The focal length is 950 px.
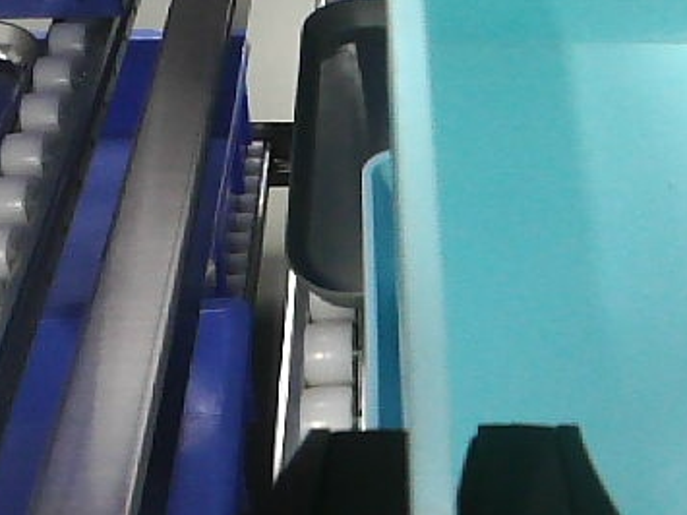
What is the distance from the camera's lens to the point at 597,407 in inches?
8.19

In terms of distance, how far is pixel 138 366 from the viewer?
0.398 metres

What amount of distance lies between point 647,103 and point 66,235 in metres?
0.348

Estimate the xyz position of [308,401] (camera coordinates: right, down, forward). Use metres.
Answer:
(-0.019, 0.078, 0.527)

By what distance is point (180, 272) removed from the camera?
43.4 cm

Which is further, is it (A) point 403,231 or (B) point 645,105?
(B) point 645,105

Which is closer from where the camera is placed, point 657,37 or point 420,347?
point 420,347

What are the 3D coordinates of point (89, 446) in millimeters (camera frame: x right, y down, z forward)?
(-94, 70, 373)

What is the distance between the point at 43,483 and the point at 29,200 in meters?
0.206

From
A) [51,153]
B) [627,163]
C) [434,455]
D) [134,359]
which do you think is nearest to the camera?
[434,455]

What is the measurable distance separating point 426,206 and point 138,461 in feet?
0.930

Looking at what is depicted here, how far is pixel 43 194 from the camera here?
0.529 m

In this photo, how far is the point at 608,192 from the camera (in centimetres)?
21.6

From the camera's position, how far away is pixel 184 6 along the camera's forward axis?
559 mm

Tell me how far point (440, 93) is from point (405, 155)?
0.412 feet

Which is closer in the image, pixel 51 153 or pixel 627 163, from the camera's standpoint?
pixel 627 163

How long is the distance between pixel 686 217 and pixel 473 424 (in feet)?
0.220

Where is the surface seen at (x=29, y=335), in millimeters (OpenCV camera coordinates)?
(-142, 35, 453)

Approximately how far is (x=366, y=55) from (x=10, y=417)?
12.11 inches

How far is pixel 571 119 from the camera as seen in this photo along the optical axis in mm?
224

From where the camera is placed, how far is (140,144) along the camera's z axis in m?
0.475

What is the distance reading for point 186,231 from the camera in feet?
1.471

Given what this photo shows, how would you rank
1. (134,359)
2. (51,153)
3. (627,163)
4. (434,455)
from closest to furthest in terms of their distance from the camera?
(434,455)
(627,163)
(134,359)
(51,153)
